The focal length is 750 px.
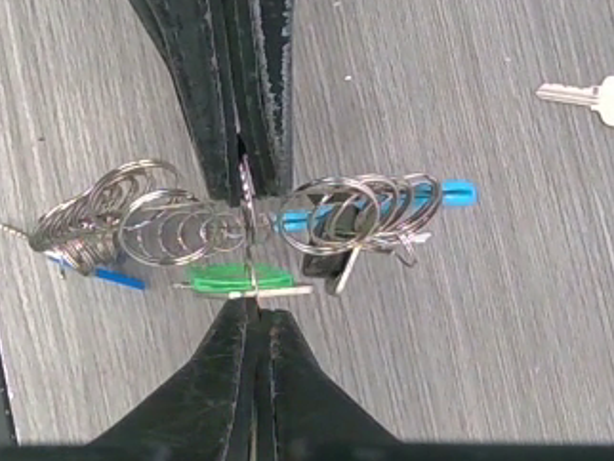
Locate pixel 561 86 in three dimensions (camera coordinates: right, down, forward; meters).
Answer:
(0.120, -0.068, 0.360)

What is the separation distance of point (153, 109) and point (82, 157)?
1.45 inches

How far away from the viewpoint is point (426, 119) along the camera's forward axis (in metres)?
0.347

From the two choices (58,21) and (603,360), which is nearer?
(58,21)

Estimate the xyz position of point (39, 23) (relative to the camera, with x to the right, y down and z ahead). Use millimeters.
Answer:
(-116, -89, 317)

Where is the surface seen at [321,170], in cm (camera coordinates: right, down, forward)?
(0.6, -2.7, 33.6)

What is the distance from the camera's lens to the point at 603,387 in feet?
1.164

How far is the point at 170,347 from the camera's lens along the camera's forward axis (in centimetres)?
31.9

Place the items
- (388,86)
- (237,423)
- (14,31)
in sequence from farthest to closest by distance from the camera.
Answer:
(388,86) → (14,31) → (237,423)

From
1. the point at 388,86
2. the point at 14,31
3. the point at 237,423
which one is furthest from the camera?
the point at 388,86

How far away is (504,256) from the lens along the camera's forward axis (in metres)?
0.350

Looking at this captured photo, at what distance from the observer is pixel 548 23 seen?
0.361 meters

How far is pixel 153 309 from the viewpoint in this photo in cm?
31.9

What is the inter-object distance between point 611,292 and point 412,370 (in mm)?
104

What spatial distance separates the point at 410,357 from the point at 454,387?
2.5cm

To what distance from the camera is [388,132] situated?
34.3 centimetres

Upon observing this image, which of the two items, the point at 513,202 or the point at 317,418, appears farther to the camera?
the point at 513,202

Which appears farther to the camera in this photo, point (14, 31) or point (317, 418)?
point (14, 31)

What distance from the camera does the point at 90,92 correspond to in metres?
0.319

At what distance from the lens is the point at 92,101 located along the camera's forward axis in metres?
0.319

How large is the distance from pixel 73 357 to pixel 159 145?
98mm

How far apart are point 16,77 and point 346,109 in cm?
14.5

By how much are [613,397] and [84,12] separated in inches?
11.73
